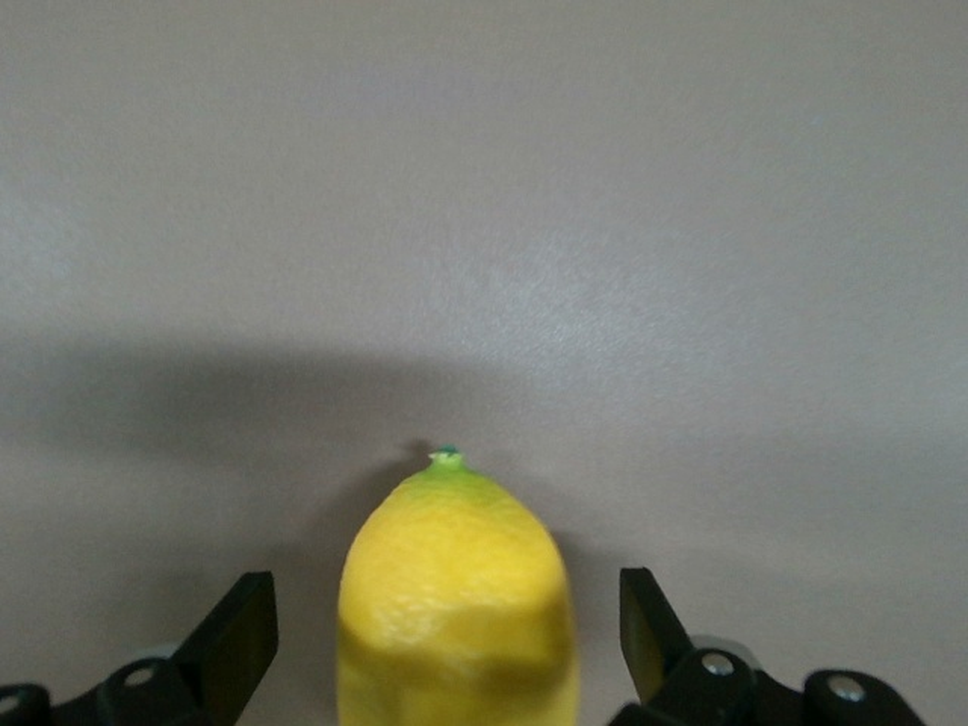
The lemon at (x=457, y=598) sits 0.04 meters from the gripper's fingertips.
